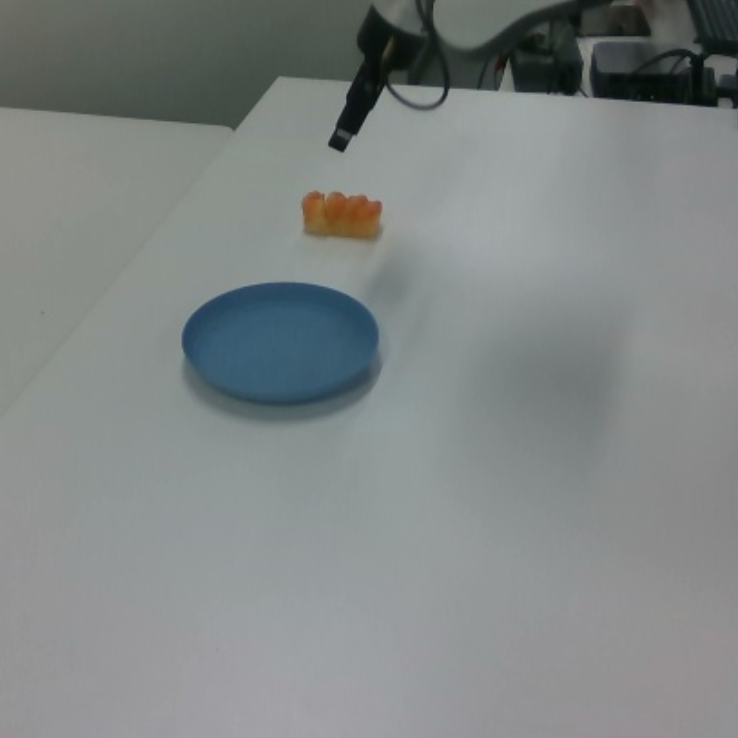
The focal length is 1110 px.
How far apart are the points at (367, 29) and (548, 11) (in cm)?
25.6
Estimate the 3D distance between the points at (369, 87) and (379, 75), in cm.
2.7
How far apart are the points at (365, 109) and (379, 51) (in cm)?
6.3
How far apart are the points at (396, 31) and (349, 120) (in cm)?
10.7
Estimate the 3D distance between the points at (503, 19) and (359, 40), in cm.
23.7
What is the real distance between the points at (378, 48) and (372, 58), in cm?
1.5
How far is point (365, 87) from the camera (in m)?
1.21
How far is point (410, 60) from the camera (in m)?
1.22
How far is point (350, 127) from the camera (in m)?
1.24
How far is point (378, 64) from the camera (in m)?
1.22
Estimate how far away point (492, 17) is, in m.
1.01
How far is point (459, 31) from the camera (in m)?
1.04
